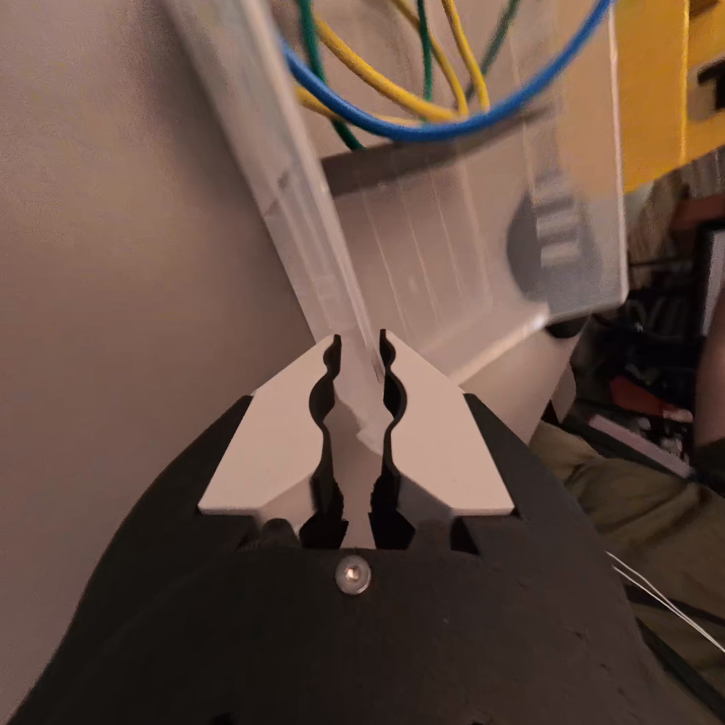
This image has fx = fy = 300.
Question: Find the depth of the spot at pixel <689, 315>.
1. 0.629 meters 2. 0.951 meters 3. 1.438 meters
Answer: 1. 0.629 meters

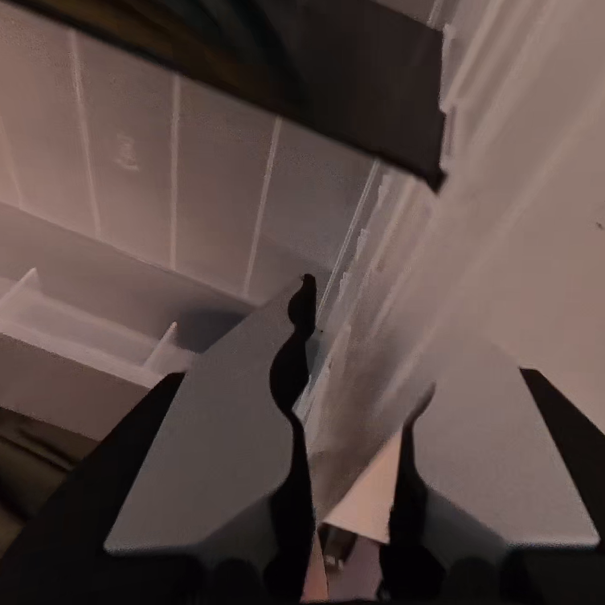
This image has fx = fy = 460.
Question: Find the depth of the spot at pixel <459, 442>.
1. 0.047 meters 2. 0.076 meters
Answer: 2. 0.076 meters

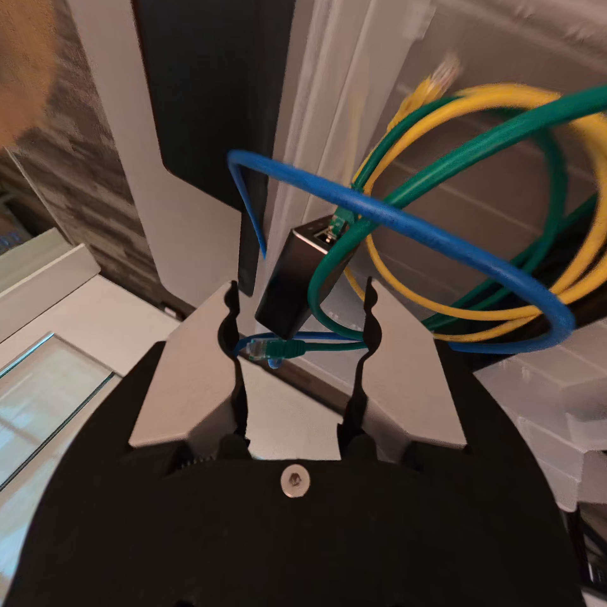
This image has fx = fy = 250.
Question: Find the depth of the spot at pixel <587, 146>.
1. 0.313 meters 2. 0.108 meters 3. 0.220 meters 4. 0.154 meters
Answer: 2. 0.108 meters

